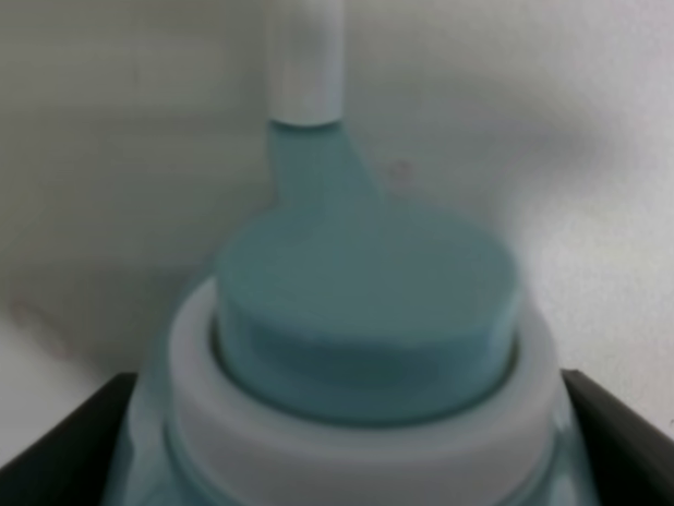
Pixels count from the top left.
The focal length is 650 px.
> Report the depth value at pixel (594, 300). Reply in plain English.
As far as I can tell, pixel (594, 300) is 125 mm from the camera.
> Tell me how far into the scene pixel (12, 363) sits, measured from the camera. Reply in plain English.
The estimated depth of pixel (12, 363) from the camera is 136 mm.
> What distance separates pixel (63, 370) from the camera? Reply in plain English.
The picture puts pixel (63, 370) at a depth of 136 mm.
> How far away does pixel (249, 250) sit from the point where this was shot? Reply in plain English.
Pixel (249, 250) lies at roughly 122 mm from the camera.
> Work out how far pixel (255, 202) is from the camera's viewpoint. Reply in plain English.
Pixel (255, 202) lies at roughly 117 mm from the camera.
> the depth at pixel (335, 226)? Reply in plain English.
The distance from the camera to pixel (335, 226) comes out to 119 mm.
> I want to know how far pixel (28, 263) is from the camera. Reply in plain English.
The depth of pixel (28, 263) is 124 mm.
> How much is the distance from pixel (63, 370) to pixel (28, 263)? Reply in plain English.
The vector from pixel (63, 370) to pixel (28, 263) has a length of 25 mm.
